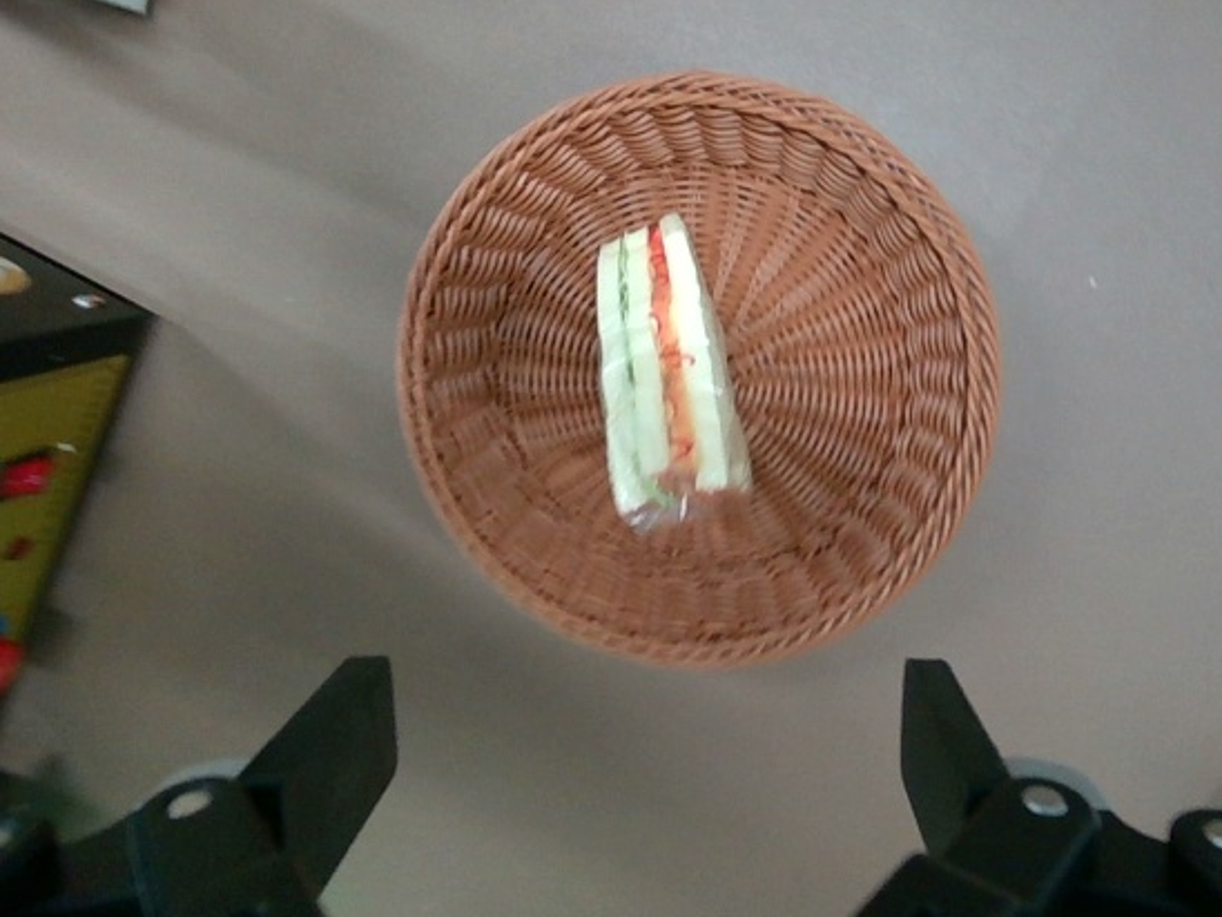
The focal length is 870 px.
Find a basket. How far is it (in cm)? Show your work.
Pixel: (870, 329)
Edges: (487, 156), (913, 582)
Span in pixels = sqrt((913 - 487)**2 + (582 - 156)**2) = 602 px
Physical span ~ 28.9 cm
Depth = focal length * physical span / span in pixels = 870 * 28.9 / 602 = 41.8 cm
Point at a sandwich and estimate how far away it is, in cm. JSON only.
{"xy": [665, 373], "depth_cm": 37.6}
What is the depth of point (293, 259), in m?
0.469
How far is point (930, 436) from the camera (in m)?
0.439
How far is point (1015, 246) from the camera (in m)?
0.447
